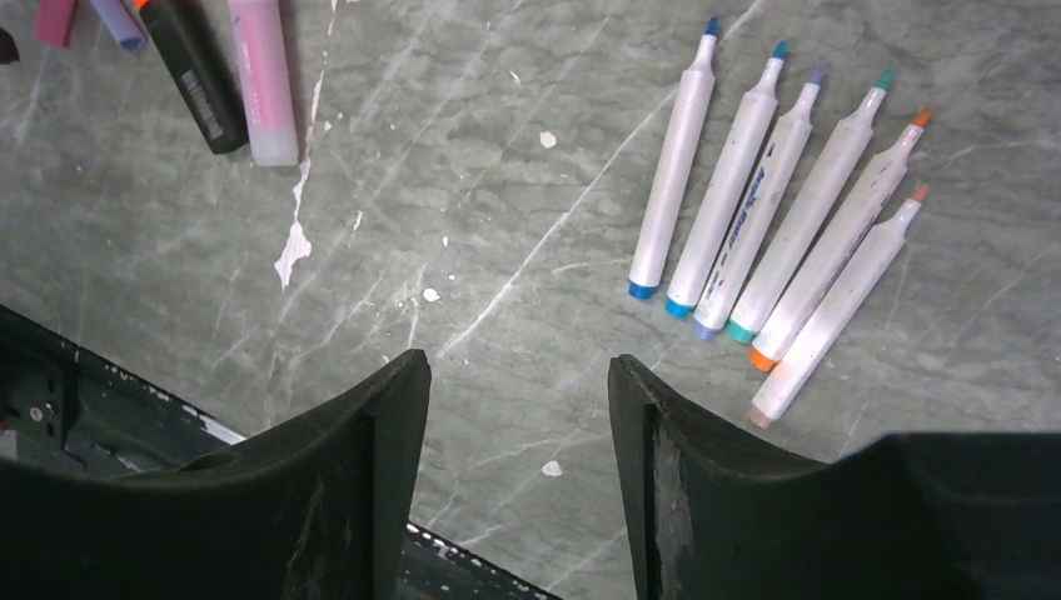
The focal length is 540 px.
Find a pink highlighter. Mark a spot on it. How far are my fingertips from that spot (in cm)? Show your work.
Where the fingertips would meet: pixel (519, 365), depth ≈ 14.9 cm
Pink highlighter: pixel (274, 93), depth ≈ 25.3 cm
Forward = object depth - fingertip depth = 25.3 - 14.9 = 10.4 cm
Right of the fingertips ≈ -11.9 cm
Down from the fingertips ≈ -11.5 cm
Distance = √(forward² + right² + down²) = √(10.4² + (-11.9)² + (-11.5)²) = 19.5 cm
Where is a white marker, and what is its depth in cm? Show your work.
Location: (757, 106)
Opposite edges: (675, 316), (783, 41)
Size in pixels = √((783 - 675)² + (316 - 41)²) = 295 px
True size ≈ 11.1 cm
Depth = focal length × true size / size in pixels = 540 × 11.1 / 295 = 20.3 cm
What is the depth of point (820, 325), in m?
0.212
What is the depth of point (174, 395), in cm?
33.9
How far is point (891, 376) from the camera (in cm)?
22.0
